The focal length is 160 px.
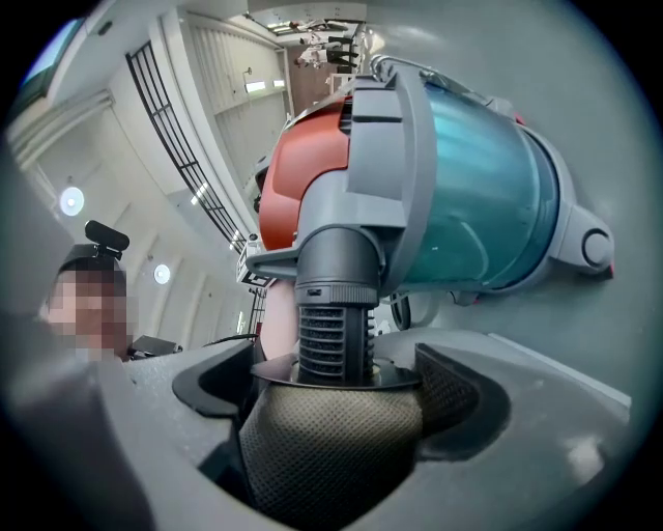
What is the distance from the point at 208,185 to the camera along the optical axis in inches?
99.73

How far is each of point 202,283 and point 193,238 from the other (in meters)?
2.030

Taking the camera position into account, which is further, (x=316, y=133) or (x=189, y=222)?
(x=189, y=222)

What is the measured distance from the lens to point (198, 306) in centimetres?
459.8

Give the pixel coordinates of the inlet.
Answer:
[335,328]

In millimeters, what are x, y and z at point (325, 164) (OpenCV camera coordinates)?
(-6, -76, 107)

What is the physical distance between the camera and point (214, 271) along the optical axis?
17.042 feet

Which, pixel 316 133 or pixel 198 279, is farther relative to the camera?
pixel 198 279

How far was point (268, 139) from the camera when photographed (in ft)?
12.479

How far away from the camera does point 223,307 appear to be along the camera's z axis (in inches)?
232.12

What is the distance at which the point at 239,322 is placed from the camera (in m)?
6.664

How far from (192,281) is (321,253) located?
6597 mm

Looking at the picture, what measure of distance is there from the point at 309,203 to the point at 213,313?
24.278ft

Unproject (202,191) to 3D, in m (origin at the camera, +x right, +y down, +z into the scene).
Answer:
(-2.817, -1.593, 2.611)

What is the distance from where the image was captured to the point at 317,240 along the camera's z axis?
0.331 ft

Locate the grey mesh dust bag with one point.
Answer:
[333,455]

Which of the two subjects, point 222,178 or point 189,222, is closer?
point 222,178

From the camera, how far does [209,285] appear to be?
17.159ft
